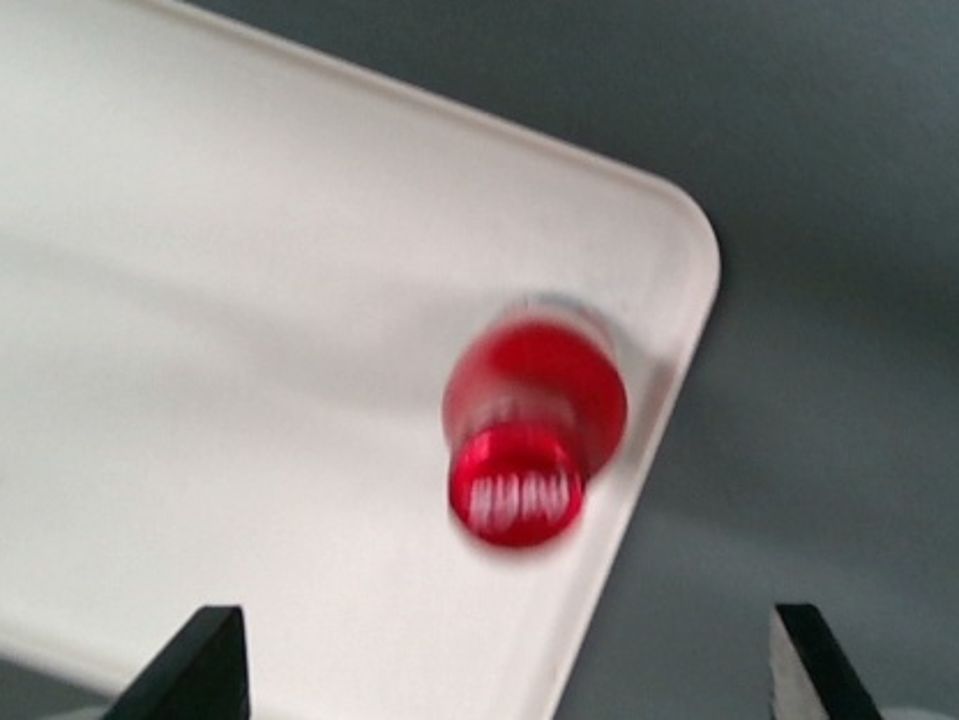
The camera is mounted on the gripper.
[request] Relative to the gripper, how far over to the left or right is the tray near (155, 294)?
[a] right: 148 mm
[b] left: 148 mm
[reply] [b] left: 148 mm
[request] Up or down in my own frame, to aim at the tray near (155, 294)?
[a] down
[b] up
[reply] [b] up
[request] How far is the tray near (155, 294) from me, looking through this camera?
[a] 162 mm
[b] 348 mm
[reply] [b] 348 mm
